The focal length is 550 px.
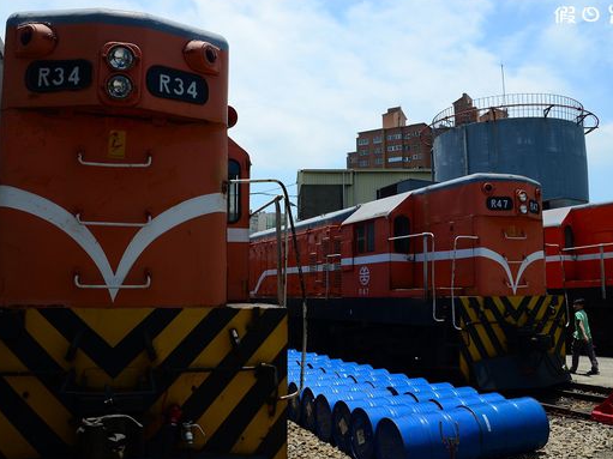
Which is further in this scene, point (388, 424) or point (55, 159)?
point (388, 424)

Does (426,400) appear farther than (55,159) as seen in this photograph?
Yes

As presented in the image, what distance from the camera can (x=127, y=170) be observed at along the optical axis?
12.3ft

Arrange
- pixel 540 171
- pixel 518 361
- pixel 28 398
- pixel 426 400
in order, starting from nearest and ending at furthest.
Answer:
pixel 28 398 < pixel 426 400 < pixel 518 361 < pixel 540 171

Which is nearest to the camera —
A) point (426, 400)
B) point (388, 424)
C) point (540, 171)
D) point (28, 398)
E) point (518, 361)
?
point (28, 398)

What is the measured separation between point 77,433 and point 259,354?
117 cm

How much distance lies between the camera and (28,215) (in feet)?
11.7

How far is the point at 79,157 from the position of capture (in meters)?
3.67

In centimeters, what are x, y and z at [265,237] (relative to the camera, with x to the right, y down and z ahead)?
(-104, 22, 1409)

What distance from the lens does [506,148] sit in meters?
24.4

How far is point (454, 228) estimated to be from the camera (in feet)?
29.6

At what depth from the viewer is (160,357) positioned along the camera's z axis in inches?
136

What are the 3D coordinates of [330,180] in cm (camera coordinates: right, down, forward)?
(118, -240, 2707)

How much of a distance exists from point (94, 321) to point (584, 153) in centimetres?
2612

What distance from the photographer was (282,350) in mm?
3748

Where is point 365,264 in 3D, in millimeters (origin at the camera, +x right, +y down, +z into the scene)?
(1078, 639, 10118)

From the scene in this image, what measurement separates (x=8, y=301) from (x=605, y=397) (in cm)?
756

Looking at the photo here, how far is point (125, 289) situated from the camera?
3.63m

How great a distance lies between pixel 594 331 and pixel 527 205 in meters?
5.96

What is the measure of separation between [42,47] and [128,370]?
2137 mm

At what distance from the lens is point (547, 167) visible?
956 inches

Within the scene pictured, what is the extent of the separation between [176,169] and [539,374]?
6629 mm

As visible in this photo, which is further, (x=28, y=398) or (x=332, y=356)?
(x=332, y=356)
